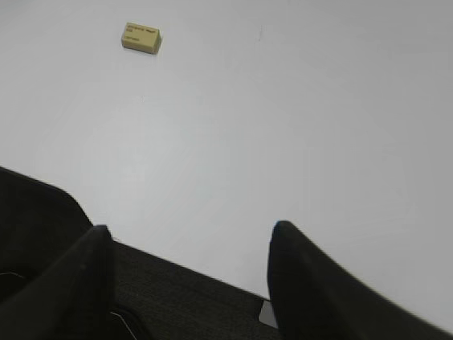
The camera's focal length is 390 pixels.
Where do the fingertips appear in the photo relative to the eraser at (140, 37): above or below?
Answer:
Below.
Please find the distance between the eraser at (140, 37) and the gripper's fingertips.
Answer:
About 11.3 inches.
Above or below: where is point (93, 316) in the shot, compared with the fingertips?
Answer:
Below.
